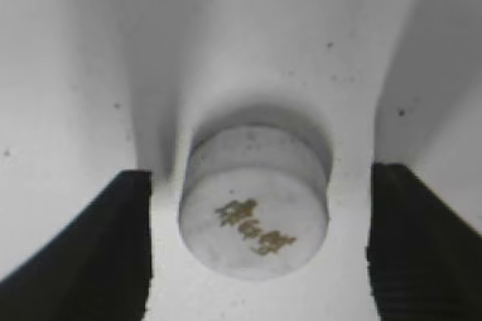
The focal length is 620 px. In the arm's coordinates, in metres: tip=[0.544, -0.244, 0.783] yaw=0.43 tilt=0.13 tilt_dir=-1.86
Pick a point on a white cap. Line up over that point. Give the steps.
White cap: at (254, 201)
Where the gripper would land: (261, 213)
Offset right in the image ~ -0.001 m
Offset up in the image ~ 0.005 m
Image right, in the arm's axes = (cos(yaw), sin(yaw)) = (cos(0.43), sin(0.43)) = (0.909, 0.417)
Image up, in the arm's axes = (-sin(yaw), cos(yaw)) = (-0.417, 0.909)
Move = offset right * image right + offset up * image up = -0.001 * (0.909, 0.417) + 0.005 * (-0.417, 0.909) = (-0.003, 0.004) m
Target = tip + move = (0.544, -0.244) + (-0.003, 0.004) = (0.541, -0.240) m
Length of the move = sqrt((-0.003)**2 + 0.004**2) = 0.005 m
Already lined up (within 0.02 m)? 0.005 < 0.02, so yes
